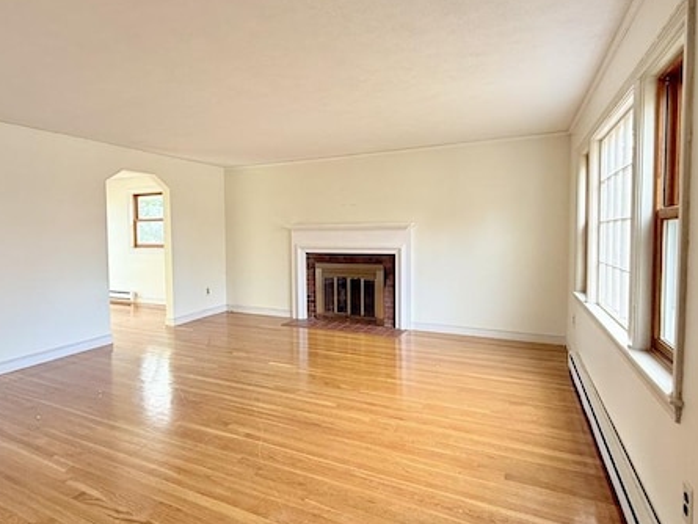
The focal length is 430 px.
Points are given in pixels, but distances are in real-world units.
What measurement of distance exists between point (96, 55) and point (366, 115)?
7.24 ft

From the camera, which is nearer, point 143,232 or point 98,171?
point 98,171

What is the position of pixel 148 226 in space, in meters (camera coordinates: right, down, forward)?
(-3.57, -0.63, 7.43)

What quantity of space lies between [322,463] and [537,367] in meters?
2.59

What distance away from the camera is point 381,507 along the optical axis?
2.11 m

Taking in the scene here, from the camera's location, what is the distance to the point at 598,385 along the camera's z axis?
3057 millimetres

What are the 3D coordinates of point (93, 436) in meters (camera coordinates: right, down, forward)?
(-1.67, 1.14, 2.74)

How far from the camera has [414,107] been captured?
3708 millimetres

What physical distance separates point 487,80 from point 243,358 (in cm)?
335

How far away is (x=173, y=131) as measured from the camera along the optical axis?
4.25 m

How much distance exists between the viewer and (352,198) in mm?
6037

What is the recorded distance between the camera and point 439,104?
3.65 m

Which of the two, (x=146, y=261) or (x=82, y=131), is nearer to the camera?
(x=82, y=131)

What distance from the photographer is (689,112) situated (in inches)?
58.8

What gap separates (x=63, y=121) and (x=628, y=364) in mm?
4654

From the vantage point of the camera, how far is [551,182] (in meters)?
4.99

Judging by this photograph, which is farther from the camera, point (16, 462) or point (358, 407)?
point (358, 407)

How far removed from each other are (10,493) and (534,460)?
281 centimetres

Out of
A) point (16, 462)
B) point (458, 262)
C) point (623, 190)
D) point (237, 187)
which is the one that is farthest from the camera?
point (237, 187)

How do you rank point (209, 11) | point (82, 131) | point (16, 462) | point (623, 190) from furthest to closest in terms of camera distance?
point (82, 131) → point (623, 190) → point (16, 462) → point (209, 11)

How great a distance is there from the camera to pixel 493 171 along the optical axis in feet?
17.2

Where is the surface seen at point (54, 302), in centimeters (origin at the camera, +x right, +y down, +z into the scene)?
(-310, 42, 435)

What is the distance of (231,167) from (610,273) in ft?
17.6
